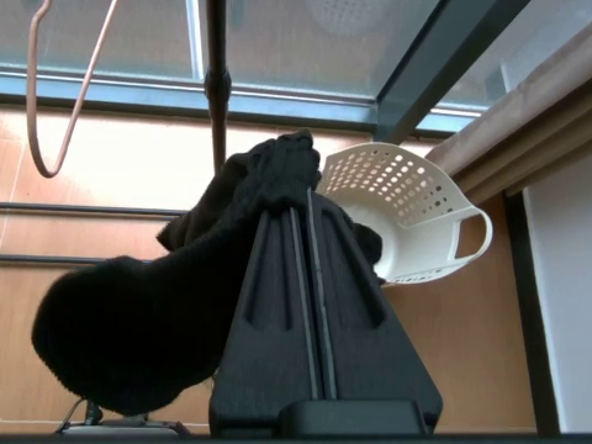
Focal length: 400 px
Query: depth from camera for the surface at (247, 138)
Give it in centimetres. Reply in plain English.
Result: The camera sees the surface at (247, 138) at a depth of 134 cm.
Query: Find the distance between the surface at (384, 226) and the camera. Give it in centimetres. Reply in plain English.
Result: From the viewpoint of this photo, the surface at (384, 226) is 131 cm away.
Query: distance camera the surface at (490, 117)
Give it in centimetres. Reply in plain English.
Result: The surface at (490, 117) has a depth from the camera of 104 cm.
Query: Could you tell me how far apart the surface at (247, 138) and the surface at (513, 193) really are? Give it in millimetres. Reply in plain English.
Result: A string stretched from the surface at (247, 138) to the surface at (513, 193) would measure 897 mm.
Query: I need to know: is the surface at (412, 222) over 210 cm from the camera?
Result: No
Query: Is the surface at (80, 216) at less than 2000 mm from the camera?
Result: Yes
